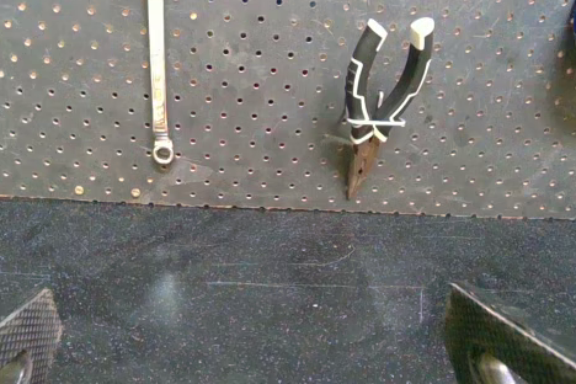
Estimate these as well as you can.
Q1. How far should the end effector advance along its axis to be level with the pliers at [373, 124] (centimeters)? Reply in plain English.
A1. The gripper's remaining advance to be level with the pliers at [373, 124] is 22.9 centimeters.

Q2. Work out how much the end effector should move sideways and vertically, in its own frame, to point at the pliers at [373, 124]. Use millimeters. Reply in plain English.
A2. The sideways and vertical offset from the gripper's axis to the pliers at [373, 124] is 90 millimeters to the right and 38 millimeters down.

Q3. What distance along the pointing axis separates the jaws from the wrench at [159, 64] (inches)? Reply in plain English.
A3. To be level with the wrench at [159, 64], the gripper must still advance 9.8 inches.

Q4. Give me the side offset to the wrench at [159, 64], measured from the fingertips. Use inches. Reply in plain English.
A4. The arm's lateral step to align the jaws with the wrench at [159, 64] is 3.2 inches to the left.

